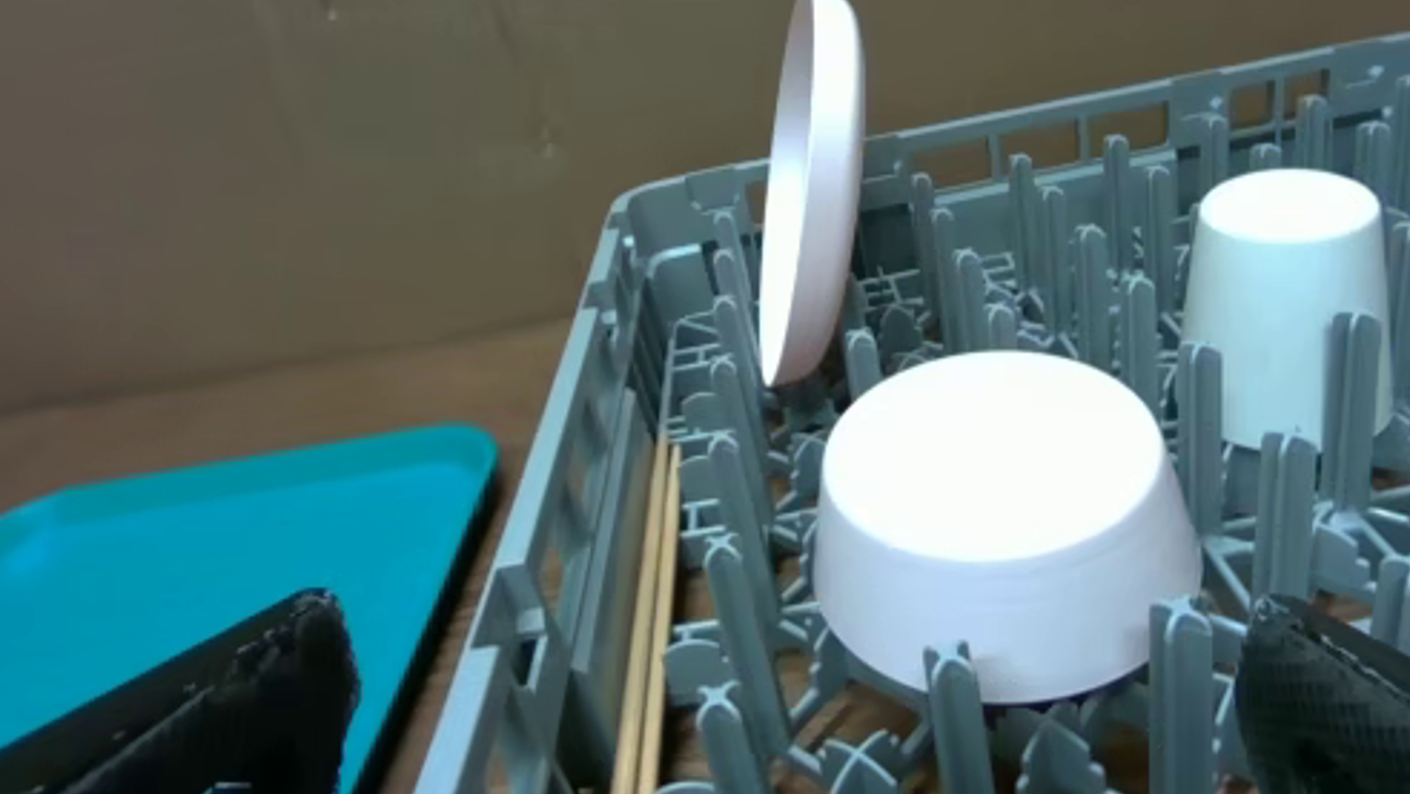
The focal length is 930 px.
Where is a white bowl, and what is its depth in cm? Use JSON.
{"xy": [1007, 546], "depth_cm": 23.7}
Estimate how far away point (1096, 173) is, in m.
0.53
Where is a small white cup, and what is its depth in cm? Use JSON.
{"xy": [1288, 259], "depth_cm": 30.8}
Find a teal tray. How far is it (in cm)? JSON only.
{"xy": [101, 577], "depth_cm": 46.1}
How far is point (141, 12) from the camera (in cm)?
55.1
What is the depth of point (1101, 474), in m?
0.25
